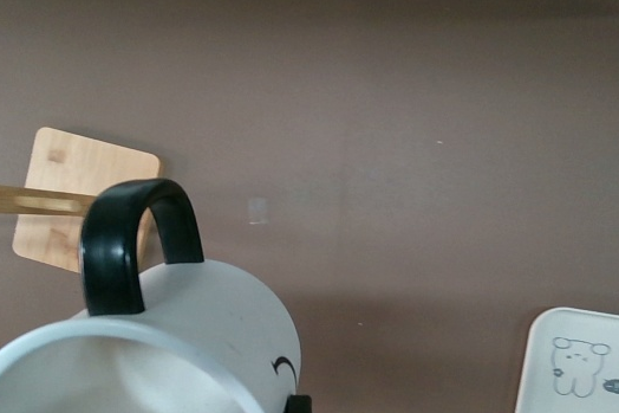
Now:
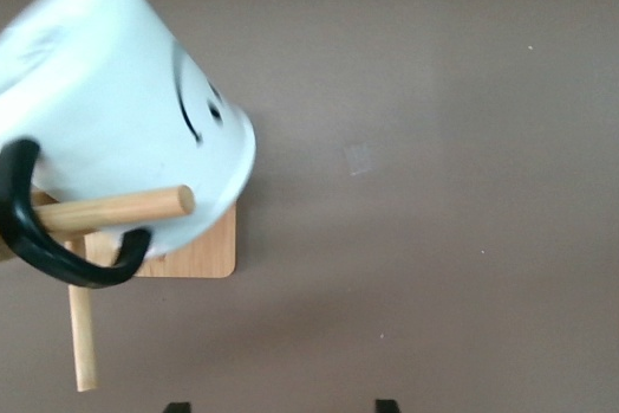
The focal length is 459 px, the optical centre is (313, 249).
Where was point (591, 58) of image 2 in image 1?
[501, 163]
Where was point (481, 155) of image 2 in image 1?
[373, 232]
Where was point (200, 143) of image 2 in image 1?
moved
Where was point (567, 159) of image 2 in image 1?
[462, 254]
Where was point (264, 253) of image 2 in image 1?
hidden
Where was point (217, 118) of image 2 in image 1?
moved
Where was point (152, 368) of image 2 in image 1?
hidden
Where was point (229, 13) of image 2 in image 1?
[177, 70]
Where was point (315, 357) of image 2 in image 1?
hidden
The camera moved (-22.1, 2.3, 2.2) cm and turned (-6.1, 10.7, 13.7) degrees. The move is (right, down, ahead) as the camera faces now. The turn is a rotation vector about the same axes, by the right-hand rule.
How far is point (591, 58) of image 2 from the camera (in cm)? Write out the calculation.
Match in image 1: (501, 163)
Lens distortion: small
Corrected for the turn = (501, 163) rotated by (6.1, -10.7, -13.7) degrees = (381, 86)
Disparity in x = 381 - 591 = -210 px
Pixels from centre = 381 - 313 = 68 px
Depth = (focal length · move right - pixels from centre · move ahead) / disparity = (459 · (-22.1) - 68 · 2.2) / (-210) = (-10143.9 - 149.6) / (-210) = -10293.5 / (-210) = 49.0 cm
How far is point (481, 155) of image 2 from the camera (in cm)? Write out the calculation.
Match in image 1: (373, 232)
Lens distortion: small
Corrected for the turn = (373, 232) rotated by (6.1, -10.7, -13.7) degrees = (276, 180)
Disparity in x = 276 - 481 = -205 px
Pixels from centre = 276 - 313 = -37 px
Depth = (focal length · move right - pixels from centre · move ahead) / disparity = (459 · (-22.1) - (-37) · 2.2) / (-205) = (-10143.9 - (-81.4)) / (-205) = -10062.5 / (-205) = 49.1 cm
